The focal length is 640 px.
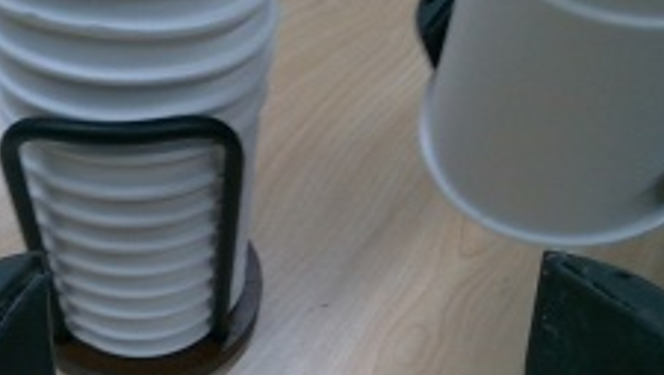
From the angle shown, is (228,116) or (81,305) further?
(81,305)

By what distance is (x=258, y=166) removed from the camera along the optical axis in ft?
1.169

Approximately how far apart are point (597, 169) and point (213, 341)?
0.159 metres

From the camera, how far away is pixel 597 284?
0.088 metres

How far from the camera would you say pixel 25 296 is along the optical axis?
7.9cm

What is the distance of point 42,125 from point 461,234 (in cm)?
23.4

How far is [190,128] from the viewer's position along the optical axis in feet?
0.568

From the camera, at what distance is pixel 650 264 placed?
353mm

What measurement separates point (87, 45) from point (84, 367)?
138 millimetres

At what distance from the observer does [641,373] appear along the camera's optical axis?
0.257 ft

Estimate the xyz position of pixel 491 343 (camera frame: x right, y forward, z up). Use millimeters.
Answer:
(69, 295, -70)

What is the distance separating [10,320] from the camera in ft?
0.245

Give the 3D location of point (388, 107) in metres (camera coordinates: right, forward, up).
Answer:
(0.033, 0.419, 0.049)

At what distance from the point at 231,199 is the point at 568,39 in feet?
0.341

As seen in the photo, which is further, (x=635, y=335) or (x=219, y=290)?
(x=219, y=290)

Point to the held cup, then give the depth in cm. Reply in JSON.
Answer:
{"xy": [615, 60], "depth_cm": 13.6}

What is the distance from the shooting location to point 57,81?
0.162 metres

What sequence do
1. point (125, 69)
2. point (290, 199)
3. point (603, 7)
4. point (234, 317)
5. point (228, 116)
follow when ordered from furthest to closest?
point (290, 199) > point (234, 317) > point (228, 116) > point (125, 69) > point (603, 7)
